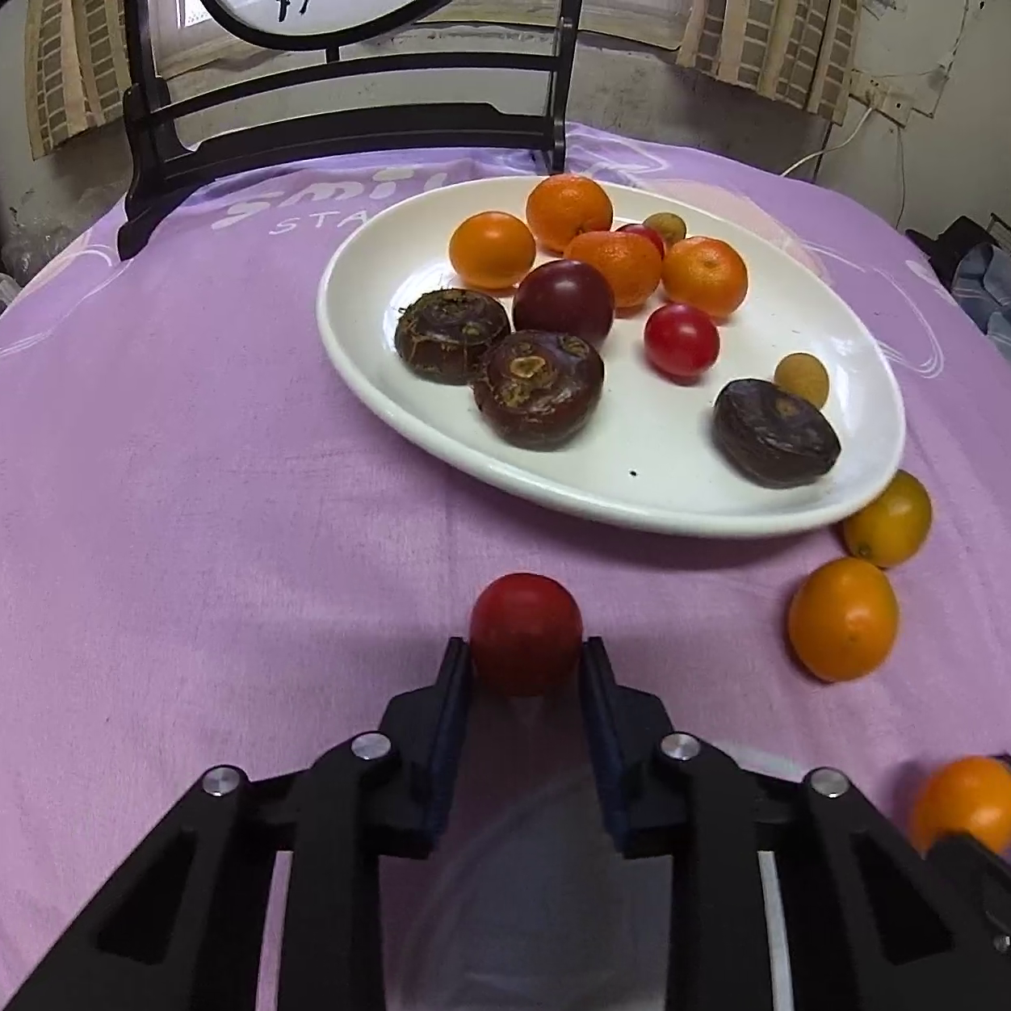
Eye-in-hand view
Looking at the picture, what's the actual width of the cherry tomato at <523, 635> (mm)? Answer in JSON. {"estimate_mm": 27}
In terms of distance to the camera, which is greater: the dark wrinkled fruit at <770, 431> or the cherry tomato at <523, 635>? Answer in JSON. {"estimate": "dark wrinkled fruit"}
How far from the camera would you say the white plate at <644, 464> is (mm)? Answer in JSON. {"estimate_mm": 162}
